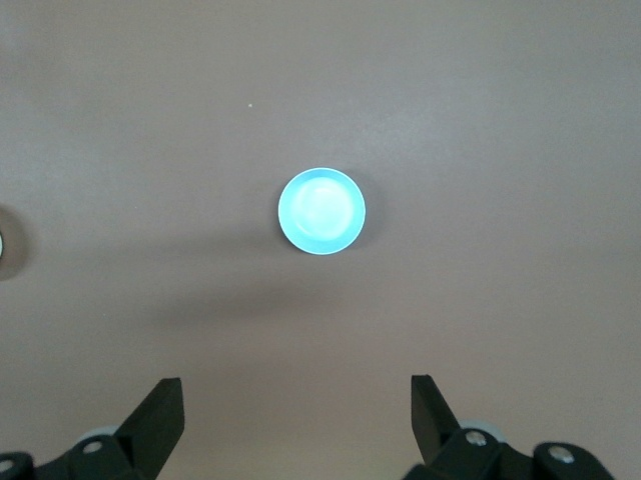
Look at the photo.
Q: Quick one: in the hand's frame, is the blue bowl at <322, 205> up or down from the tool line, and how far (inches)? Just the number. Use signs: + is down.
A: -2.6
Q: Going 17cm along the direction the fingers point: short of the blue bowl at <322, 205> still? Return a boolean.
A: True
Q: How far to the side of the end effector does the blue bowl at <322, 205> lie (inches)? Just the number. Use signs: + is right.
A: 0.5
